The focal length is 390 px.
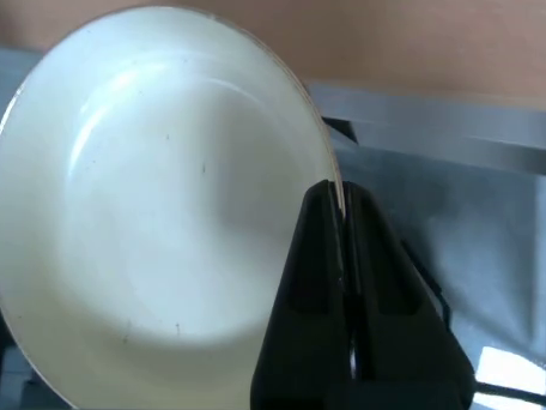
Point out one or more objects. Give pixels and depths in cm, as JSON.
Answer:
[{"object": "plate", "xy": [156, 196], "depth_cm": 16.4}]

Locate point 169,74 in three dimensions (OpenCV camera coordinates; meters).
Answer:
(-0.038, -0.049, 0.151)

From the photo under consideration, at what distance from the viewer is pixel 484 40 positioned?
5.61 inches

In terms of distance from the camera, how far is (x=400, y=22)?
0.510 ft

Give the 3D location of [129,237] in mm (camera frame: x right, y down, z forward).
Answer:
(-59, 14, 169)

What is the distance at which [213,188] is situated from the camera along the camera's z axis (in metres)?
0.155

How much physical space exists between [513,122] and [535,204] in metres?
0.423

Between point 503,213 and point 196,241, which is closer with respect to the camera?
point 196,241

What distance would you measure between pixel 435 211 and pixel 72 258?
2.650ft

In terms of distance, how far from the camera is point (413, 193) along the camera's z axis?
33.91 inches

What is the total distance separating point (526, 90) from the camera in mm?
136

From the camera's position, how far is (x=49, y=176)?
0.171 metres

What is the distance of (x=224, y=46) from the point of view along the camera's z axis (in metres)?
0.135

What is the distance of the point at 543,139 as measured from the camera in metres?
0.418

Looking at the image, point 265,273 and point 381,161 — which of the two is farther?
point 381,161

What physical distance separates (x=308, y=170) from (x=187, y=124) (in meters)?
0.052

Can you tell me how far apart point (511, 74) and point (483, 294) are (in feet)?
2.673
